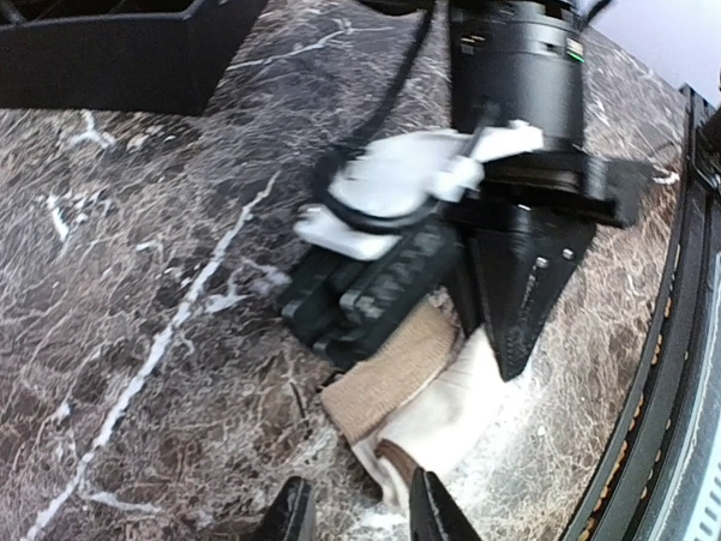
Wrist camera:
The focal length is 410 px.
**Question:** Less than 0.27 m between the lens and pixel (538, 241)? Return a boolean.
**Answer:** true

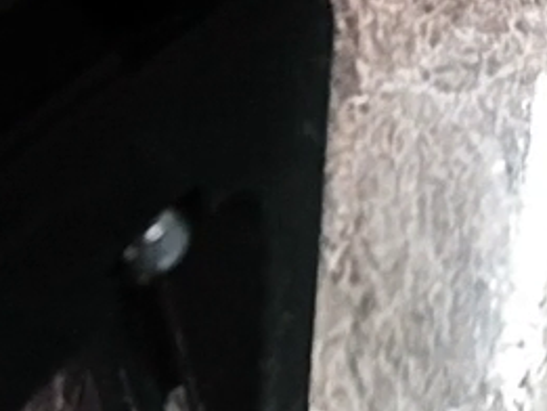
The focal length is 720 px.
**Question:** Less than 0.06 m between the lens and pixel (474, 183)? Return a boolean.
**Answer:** false

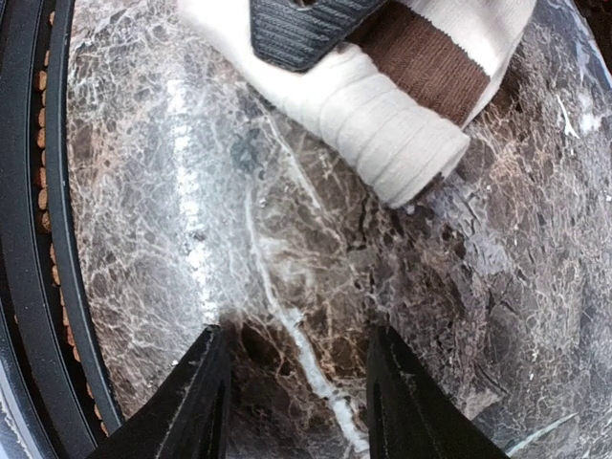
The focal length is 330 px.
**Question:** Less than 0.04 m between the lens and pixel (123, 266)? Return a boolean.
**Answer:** false

